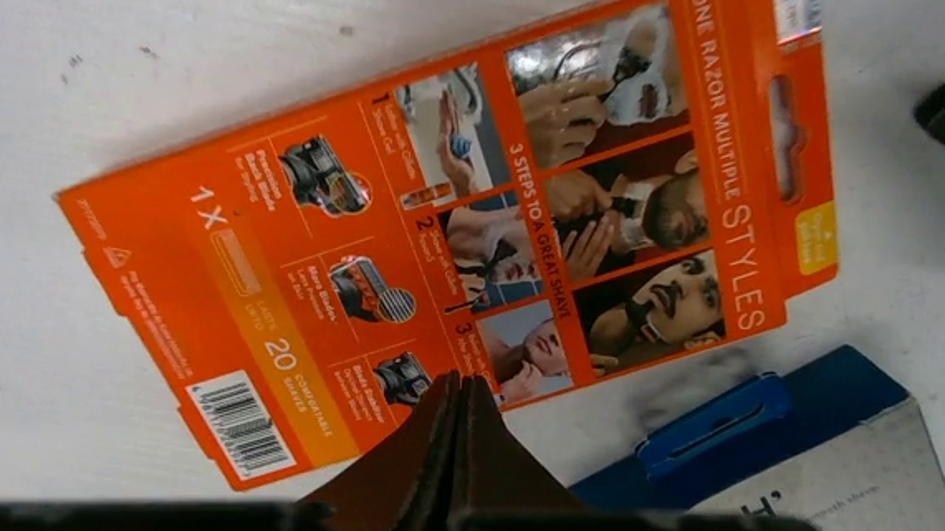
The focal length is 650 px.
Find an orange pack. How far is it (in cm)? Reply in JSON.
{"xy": [581, 199], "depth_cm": 16.5}
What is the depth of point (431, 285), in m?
0.172
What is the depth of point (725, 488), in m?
0.198
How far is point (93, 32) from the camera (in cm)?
16.4
